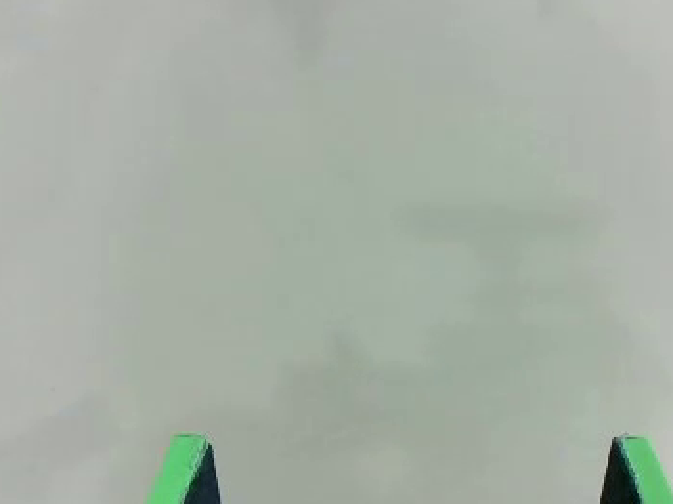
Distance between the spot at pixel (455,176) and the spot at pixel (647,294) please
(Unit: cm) Around 12.4 cm
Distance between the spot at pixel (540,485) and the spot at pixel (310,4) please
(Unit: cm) Around 26.0 cm
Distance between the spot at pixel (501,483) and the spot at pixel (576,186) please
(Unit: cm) Around 15.4 cm
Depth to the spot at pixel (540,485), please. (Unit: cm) Around 33.7 cm
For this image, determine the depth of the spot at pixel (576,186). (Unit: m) Around 0.308 m
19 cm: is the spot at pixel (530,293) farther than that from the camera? Yes
